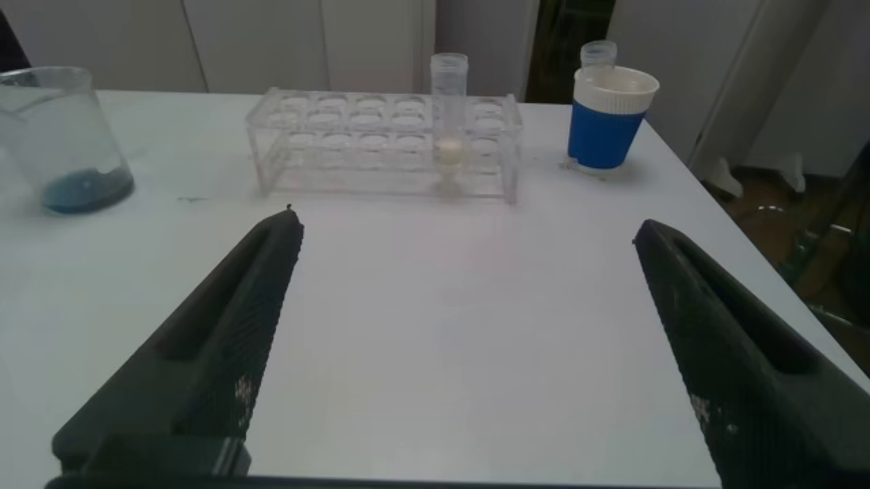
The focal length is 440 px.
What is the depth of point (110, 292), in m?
0.315
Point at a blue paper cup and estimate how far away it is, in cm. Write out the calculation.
Pixel: (615, 95)
Opposite edges: (607, 172), (618, 67)
Apparent size = √((618 - 607)² + (172 - 67)²) = 106 px
Actual size ≈ 10.2 cm
Distance from the camera = focal length × actual size / apparent size = 440 × 10.2 / 106 = 42.3 cm
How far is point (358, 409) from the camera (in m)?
0.251
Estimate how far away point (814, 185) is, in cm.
174.8
